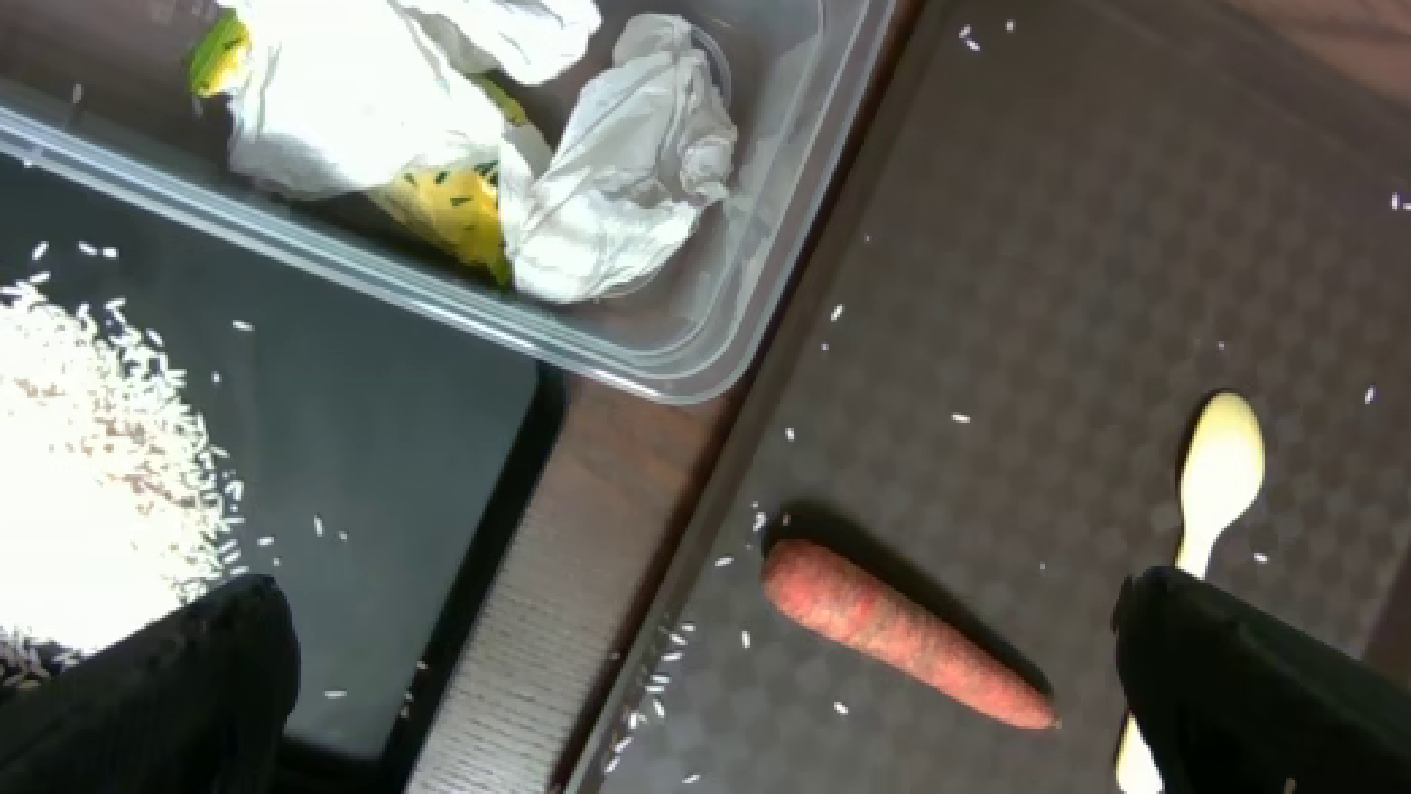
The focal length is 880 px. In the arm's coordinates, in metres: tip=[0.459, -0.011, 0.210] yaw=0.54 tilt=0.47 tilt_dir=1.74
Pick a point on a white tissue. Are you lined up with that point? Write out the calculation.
White tissue: pixel (599, 220)
Going straight down, the gripper lands at: (585, 389)
Gap right in the picture ≈ 0.002 m
Gap up in the picture ≈ 0.055 m
Picture right, in the arm's axes = (cos(yaw), sin(yaw)) = (cos(0.54), sin(0.54)) = (0.858, 0.514)
Picture up, in the arm's axes = (-sin(yaw), cos(yaw)) = (-0.514, 0.858)
Move = gap right × picture right + gap up × picture up = 0.002 × (0.858, 0.514) + 0.055 × (-0.514, 0.858) = (-0.027, 0.048) m
Goal = tip + move = (0.459, -0.011) + (-0.027, 0.048) = (0.432, 0.037) m
Distance to move = √((-0.027)² + 0.048²) = 0.055 m
Lined up (within 0.02 m)? 0.055 ≥ 0.02, so no
